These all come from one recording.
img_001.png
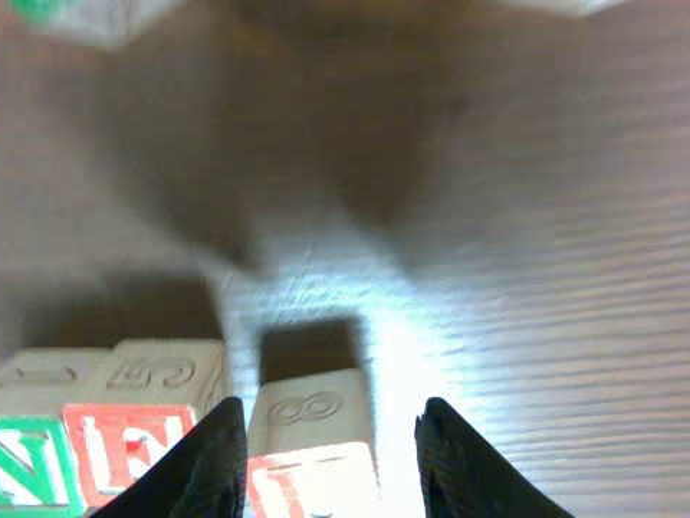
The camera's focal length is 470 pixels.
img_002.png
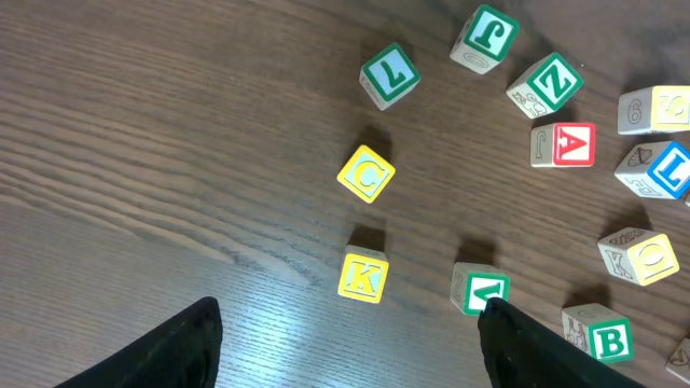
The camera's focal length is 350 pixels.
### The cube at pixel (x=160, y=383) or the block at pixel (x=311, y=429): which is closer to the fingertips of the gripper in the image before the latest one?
the block

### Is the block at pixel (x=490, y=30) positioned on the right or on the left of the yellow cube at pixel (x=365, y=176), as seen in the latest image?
right

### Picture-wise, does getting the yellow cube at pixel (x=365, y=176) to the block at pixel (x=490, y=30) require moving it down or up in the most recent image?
up

